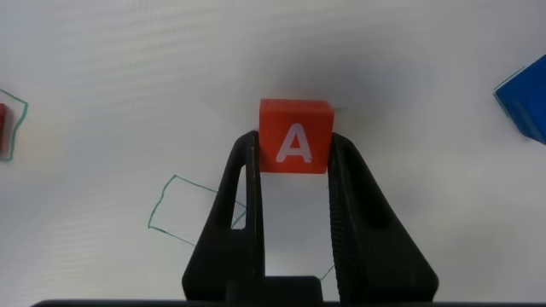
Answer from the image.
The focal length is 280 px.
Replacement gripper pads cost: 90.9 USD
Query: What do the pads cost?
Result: 90.9 USD
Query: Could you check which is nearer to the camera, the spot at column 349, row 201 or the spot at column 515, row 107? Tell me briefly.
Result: the spot at column 349, row 201
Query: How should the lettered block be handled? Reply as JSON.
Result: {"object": "lettered block", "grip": "hold by two opposite sides", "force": "gentle but firm", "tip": "keep it level and lower it slowly before releasing"}
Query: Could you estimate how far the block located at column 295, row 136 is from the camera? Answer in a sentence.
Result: Its depth is about 10.9 centimeters.
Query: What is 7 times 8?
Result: Seven times eight is 56.
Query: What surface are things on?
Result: A plain whitish surface
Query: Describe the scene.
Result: A black two-fingered gripper is at an orange-red block marked with a white letter A. A blue block is partly visible at the right edge, and part of a red object shows at the left edge. Thin green outlines are drawn on the pale surface.
